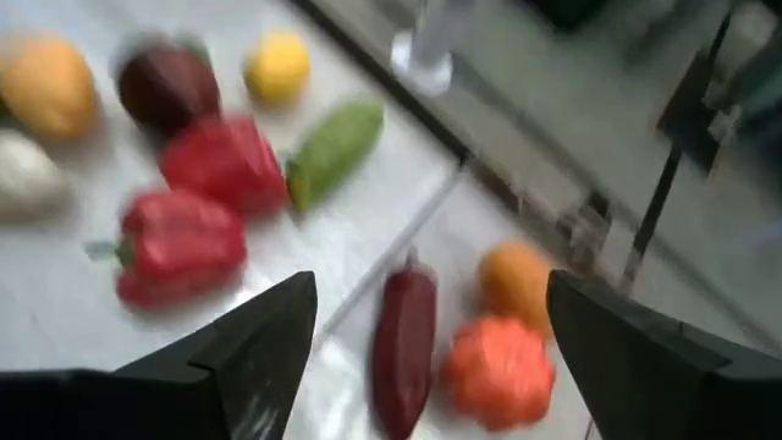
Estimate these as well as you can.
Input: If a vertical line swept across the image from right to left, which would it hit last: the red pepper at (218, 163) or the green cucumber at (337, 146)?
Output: the red pepper
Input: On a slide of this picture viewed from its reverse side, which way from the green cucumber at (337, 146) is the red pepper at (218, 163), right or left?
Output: right
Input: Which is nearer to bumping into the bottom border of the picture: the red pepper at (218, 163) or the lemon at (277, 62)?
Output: the red pepper
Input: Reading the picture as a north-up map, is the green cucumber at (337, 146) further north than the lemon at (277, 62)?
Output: no
